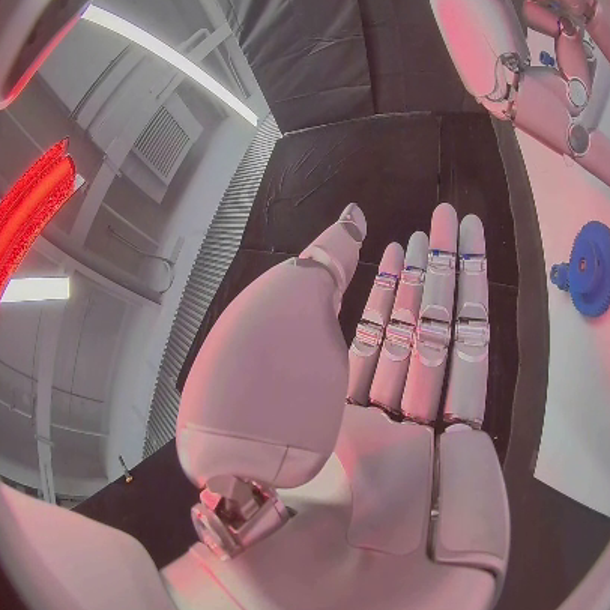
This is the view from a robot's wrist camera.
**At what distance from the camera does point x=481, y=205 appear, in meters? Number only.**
0.60

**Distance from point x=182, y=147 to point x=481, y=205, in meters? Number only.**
2.64

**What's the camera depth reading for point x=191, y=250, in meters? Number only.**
1.59

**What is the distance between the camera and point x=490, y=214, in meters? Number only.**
0.58

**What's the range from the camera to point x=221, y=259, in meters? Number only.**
1.30

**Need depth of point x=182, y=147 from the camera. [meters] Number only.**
1.78

